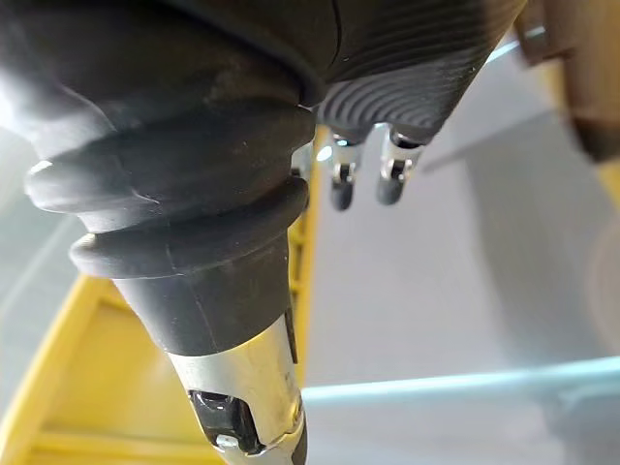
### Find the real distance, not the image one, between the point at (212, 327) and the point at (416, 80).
9.6 centimetres

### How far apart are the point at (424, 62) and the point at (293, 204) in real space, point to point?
5.7 centimetres

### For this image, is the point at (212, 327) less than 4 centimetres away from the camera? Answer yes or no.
no

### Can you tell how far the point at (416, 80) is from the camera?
9.3 centimetres

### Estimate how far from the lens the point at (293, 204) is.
7.3 centimetres

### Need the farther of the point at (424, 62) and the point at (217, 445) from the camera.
the point at (217, 445)

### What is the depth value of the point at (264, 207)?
6.7 centimetres

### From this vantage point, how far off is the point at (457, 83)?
9.0 centimetres

